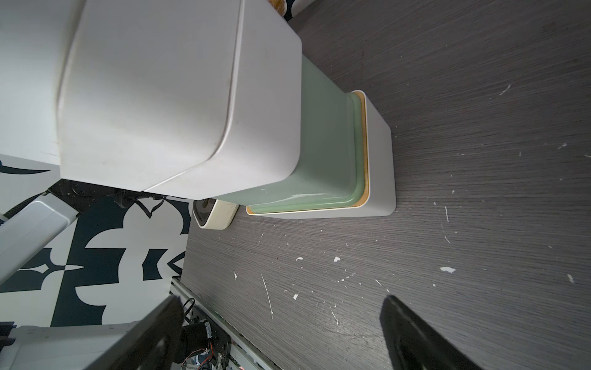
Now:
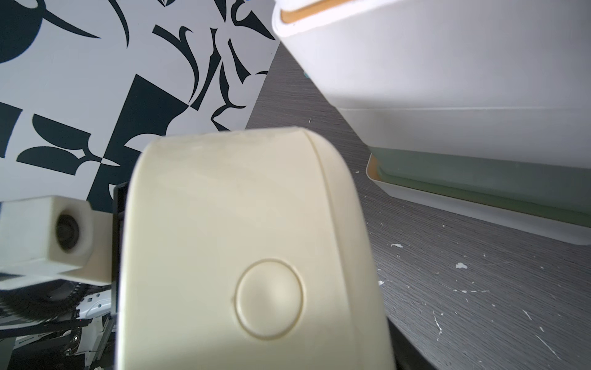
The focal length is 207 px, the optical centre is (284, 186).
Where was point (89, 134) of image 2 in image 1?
[49, 249]
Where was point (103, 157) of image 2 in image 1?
[66, 264]
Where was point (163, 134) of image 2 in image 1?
[122, 226]
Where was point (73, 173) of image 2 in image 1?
[39, 287]
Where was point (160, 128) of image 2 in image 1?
[116, 222]
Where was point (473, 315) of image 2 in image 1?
[351, 298]
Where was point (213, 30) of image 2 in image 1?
hidden
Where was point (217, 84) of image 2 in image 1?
hidden
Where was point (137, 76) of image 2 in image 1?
hidden
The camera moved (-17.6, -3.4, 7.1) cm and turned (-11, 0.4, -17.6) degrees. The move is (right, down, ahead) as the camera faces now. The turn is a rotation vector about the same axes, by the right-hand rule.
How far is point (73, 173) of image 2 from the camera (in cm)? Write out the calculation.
Match in image 1: (39, 287)
Lens distortion: small, but non-square pixels can throw off triangulation
Depth ≈ 46.1 cm
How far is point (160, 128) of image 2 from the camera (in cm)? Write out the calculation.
Match in image 1: (116, 222)
Lens distortion: small
With the camera's turn undone = (116, 222) rotated by (11, -0.4, 17.6) degrees = (115, 129)
Disparity in x = 115 - 160 = -45 px
Pixels from centre = 115 - 284 = -169 px
Depth = (focal length * move right - pixels from centre * move ahead) / disparity = (207 * (-17.6) - (-169) * 7.1) / (-45) = (-3643.2 - (-1199.9)) / (-45) = -2443.3 / (-45) = 54.3 cm
